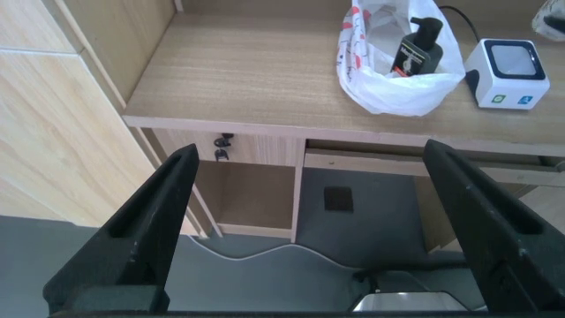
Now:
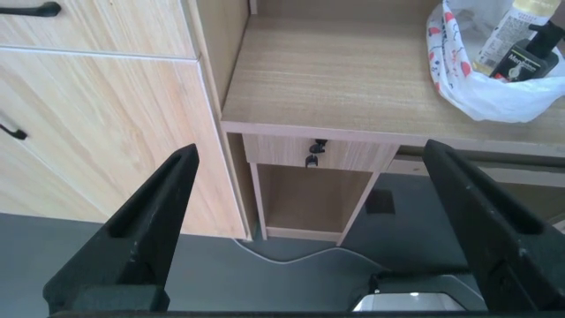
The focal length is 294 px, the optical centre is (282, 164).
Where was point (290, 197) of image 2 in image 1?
[244, 194]
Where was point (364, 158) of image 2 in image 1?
[276, 152]
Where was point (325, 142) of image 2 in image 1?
[232, 136]
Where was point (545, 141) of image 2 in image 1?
[439, 133]
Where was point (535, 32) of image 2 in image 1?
[417, 25]
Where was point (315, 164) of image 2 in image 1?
[226, 158]
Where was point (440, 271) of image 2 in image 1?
[394, 268]
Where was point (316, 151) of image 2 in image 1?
[221, 145]
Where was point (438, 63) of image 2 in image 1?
[342, 57]
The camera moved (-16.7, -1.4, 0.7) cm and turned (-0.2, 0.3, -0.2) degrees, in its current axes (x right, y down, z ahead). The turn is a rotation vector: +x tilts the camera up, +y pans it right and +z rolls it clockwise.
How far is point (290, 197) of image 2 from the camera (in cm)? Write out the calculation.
In image 1: (244, 194)
Lens distortion: small
Without the rotation = (244, 194) rotated by (0.2, -0.3, 0.2) degrees = (242, 193)
Disparity in x = 242 − 290 = -48 px
Pixels from centre = 242 − 282 = -40 px
Depth = (focal length × move right − pixels from centre × move ahead) ÷ disparity = (294 × (-16.7) − (-40) × 0.7) ÷ (-48) = (-4909.8 − (-28)) ÷ (-48) = -4881.8 ÷ (-48) = 101.7 cm
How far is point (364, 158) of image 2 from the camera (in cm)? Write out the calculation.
In image 1: (276, 152)
Lens distortion: small
Without the rotation = (276, 152) rotated by (0.2, -0.3, 0.2) degrees = (275, 151)
Disparity in x = 275 − 364 = -89 px
Pixels from centre = 275 − 282 = -7 px
Depth = (focal length × move right − pixels from centre × move ahead) ÷ disparity = (294 × (-16.7) − (-7) × 0.7) ÷ (-89) = (-4909.8 − (-4.9)) ÷ (-89) = -4904.9 ÷ (-89) = 55.1 cm
